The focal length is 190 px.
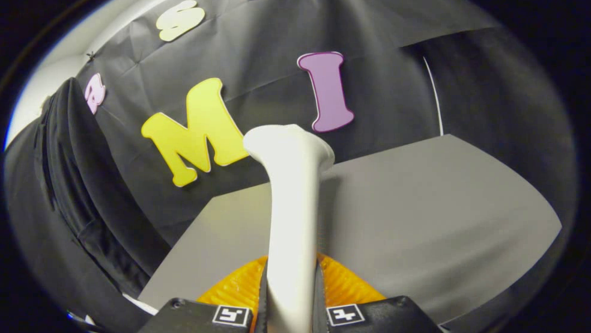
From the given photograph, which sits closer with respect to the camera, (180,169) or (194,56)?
(194,56)

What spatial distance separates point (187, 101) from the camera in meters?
0.529

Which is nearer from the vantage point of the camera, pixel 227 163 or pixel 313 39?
pixel 313 39

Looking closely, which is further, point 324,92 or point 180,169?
point 180,169

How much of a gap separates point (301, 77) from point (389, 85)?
0.266 metres

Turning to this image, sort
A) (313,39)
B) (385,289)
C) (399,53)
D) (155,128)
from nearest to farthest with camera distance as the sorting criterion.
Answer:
(385,289), (399,53), (313,39), (155,128)

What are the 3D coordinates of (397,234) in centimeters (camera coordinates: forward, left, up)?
(14.4, -9.1, -6.7)

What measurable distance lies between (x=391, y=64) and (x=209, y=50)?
563 millimetres

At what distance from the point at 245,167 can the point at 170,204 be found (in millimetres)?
398

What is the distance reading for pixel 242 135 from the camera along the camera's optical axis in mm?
585

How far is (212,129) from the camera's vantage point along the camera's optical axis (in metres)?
0.570

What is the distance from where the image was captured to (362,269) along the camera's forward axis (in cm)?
12.5

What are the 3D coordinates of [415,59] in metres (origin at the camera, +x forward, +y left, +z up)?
(0.399, -0.356, 0.377)

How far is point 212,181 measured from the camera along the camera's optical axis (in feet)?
2.098

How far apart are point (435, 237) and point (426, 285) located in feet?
0.168

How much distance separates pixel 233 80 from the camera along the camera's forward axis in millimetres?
516

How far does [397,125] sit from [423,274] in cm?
55.9

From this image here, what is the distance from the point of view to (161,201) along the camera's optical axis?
66.2 centimetres

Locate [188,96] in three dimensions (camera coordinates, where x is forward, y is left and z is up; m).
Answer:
(0.523, 0.347, 0.270)

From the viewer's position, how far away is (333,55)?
485 mm

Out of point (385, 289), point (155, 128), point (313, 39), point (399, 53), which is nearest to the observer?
point (385, 289)

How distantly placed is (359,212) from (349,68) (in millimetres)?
512

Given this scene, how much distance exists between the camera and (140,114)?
52.7cm
